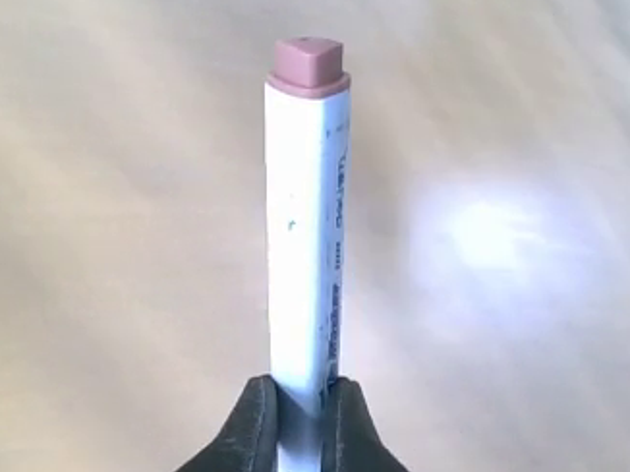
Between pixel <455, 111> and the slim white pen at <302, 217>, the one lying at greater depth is pixel <455, 111>.
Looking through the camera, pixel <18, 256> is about 0.288 m away.
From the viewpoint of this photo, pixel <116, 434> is 0.307 m away.
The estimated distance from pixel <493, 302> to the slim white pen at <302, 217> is 0.146 m.
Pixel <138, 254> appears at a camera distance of 0.275 m.
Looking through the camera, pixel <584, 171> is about 0.227 m away.
